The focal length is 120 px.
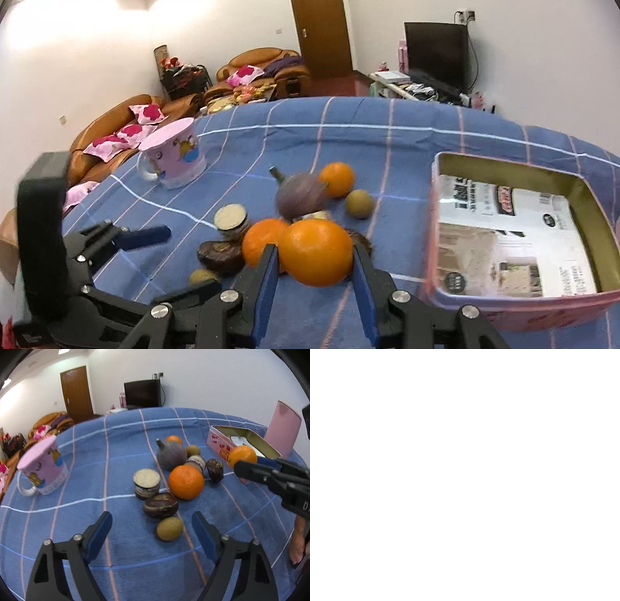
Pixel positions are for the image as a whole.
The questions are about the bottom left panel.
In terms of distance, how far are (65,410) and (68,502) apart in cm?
425.3

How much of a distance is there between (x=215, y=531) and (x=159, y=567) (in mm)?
68

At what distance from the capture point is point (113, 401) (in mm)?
2268

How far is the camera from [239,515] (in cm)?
12.8

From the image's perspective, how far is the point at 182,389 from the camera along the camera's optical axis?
1066 millimetres

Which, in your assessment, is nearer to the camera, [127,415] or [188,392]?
[127,415]

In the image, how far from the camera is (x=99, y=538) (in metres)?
0.076

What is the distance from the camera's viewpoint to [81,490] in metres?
0.168

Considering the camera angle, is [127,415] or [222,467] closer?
[222,467]

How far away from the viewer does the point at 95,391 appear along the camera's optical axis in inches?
102.49

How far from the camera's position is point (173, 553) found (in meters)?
0.107

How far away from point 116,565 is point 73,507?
10.5 centimetres

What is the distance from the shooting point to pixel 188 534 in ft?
0.397

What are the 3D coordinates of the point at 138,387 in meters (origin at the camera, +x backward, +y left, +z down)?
(-1.323, 0.197, -1.377)

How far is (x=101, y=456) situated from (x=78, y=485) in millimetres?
82

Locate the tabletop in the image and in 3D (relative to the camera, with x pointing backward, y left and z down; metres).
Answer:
(125, 562), at (-0.100, 0.026, 0.084)

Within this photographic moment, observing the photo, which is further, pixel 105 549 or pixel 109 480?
pixel 109 480

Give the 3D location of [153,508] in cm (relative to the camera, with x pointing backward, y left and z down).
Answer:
(-11.7, -0.2, 2.7)
